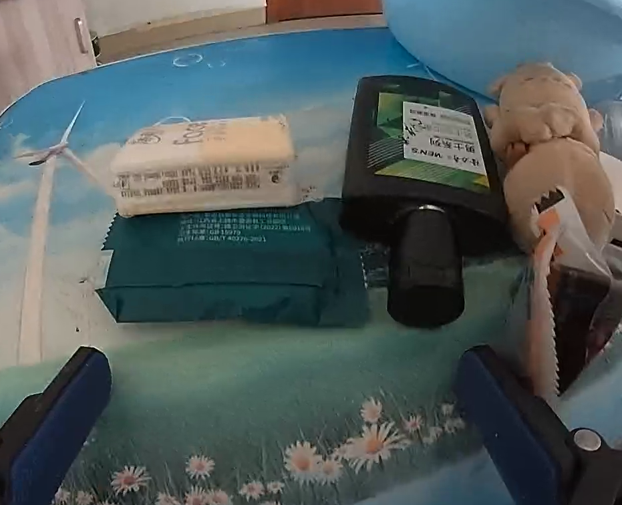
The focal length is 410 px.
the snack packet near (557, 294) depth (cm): 9
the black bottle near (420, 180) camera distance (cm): 13
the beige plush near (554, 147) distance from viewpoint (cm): 13
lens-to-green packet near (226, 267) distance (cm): 12
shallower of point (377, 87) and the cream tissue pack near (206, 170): cream tissue pack near (206, 170)
